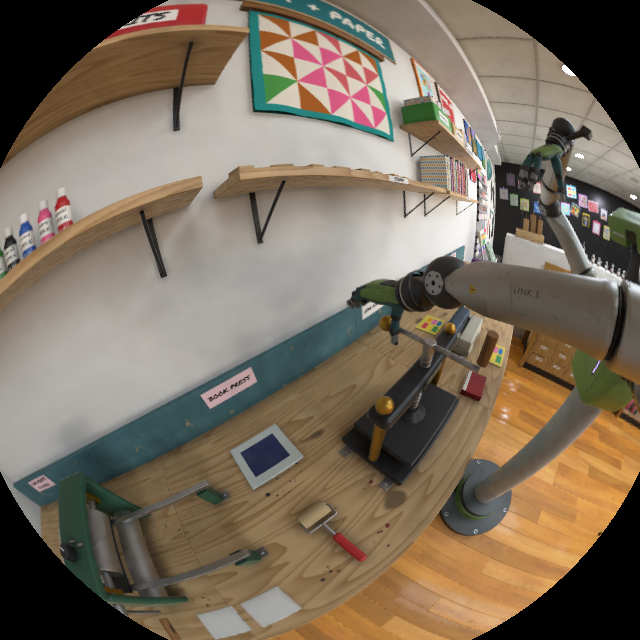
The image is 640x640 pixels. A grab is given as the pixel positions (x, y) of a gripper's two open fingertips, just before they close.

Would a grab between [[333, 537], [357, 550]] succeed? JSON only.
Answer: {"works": false, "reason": "too_narrow"}

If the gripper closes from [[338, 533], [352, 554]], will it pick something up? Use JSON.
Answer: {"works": false, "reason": "too_narrow"}

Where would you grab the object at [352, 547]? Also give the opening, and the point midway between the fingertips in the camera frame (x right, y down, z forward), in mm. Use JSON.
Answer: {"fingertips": [[334, 548], [350, 534]], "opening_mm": 44, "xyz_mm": [46, 455, 266]}

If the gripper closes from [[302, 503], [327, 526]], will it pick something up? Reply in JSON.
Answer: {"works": true}

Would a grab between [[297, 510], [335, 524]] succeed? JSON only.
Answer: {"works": false, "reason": "blocked"}

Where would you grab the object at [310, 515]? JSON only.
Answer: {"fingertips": [[305, 507], [322, 524]]}

